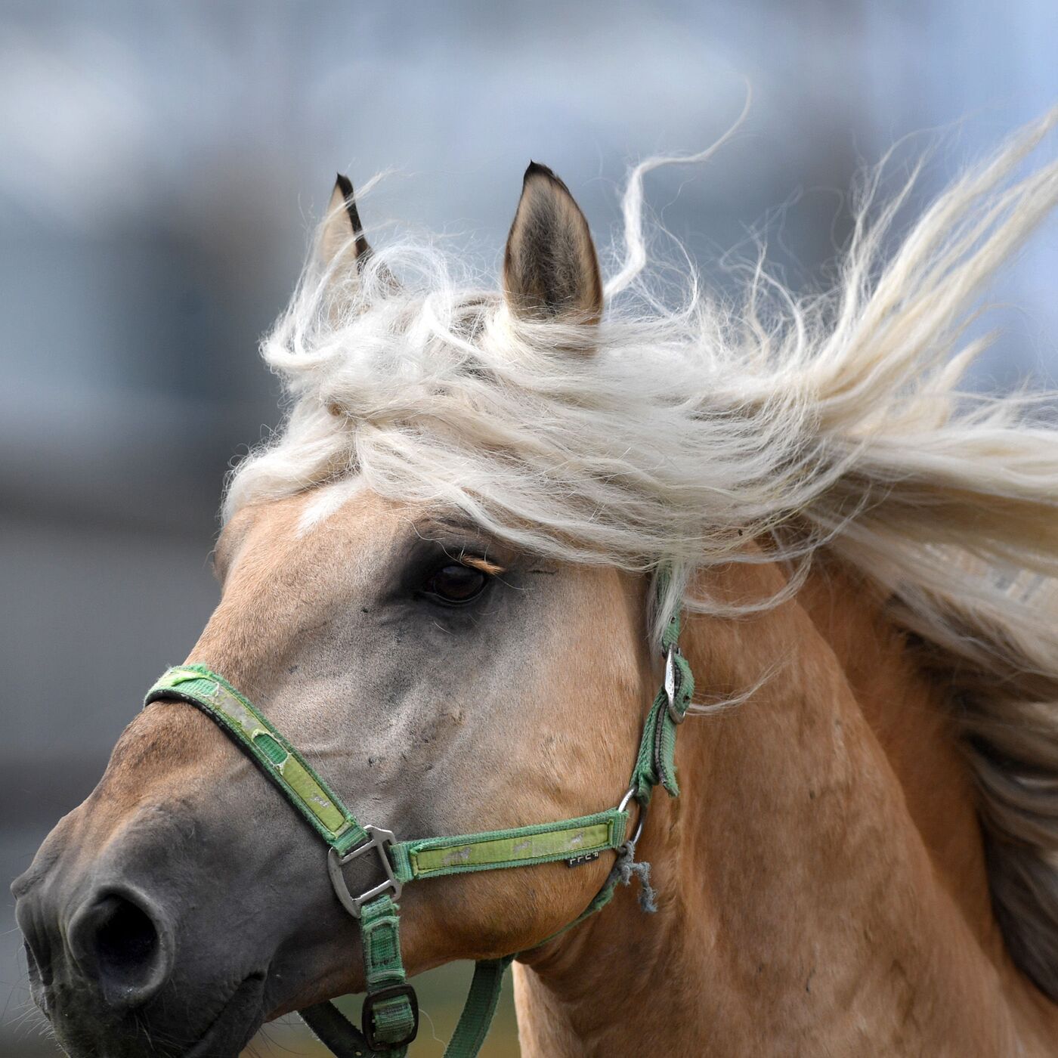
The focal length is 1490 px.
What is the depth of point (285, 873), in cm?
92.6
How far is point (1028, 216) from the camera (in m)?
1.204
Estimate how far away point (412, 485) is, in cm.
100.9
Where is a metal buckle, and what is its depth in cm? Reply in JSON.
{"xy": [340, 862], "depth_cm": 93.6}
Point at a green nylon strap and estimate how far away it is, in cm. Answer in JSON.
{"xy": [509, 846], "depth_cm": 97.0}
